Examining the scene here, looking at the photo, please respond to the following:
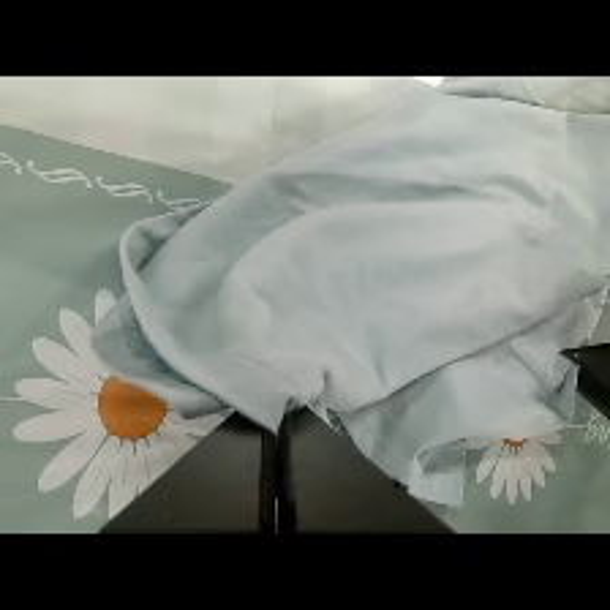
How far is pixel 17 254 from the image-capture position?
318 mm

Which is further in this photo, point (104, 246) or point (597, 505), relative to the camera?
point (597, 505)

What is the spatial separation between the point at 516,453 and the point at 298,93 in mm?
319

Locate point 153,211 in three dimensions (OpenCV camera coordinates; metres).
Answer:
(-0.071, -0.058, 0.360)

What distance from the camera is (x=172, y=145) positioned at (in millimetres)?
371

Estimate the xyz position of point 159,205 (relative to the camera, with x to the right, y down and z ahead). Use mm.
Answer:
(-69, -61, 363)

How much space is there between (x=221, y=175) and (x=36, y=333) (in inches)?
5.59

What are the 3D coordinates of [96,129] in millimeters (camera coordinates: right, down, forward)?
(-99, -99, 347)

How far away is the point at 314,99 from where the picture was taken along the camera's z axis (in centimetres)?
43.3

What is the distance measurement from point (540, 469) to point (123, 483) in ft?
1.148

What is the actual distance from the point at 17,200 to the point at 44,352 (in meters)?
0.076

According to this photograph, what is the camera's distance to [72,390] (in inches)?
12.82

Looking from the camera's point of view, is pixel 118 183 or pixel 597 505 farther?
pixel 597 505

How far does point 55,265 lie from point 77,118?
0.080m

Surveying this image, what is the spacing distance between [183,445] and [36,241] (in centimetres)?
13.1

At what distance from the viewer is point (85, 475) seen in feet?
1.066

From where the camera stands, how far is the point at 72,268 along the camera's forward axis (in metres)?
0.332

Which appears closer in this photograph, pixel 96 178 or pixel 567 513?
pixel 96 178

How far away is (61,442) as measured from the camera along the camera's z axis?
0.320 meters

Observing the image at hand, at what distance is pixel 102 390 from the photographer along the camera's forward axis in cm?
33.4

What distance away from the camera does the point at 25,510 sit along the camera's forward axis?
1.009 feet
